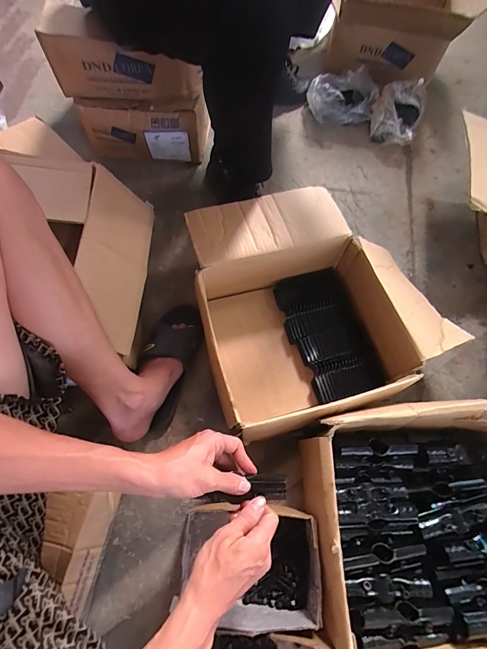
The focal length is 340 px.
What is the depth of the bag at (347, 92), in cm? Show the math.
Opposite edges: (305, 95), (378, 94)
Real span: about 20.4 cm
Apparent span = sqrt((378 - 305)^2 + (95 - 94)^2) = 73 px
Distance from the camera = focal length * real span / apparent span = 340 * 20.4 / 73 = 95.0 cm
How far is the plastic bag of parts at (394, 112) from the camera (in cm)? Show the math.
Opposite edges: (402, 80), (402, 145)
Real span: about 17.9 cm
Apparent span = 145 - 80 = 65 px
Distance from the camera = focal length * real span / apparent span = 340 * 17.9 / 65 = 93.6 cm
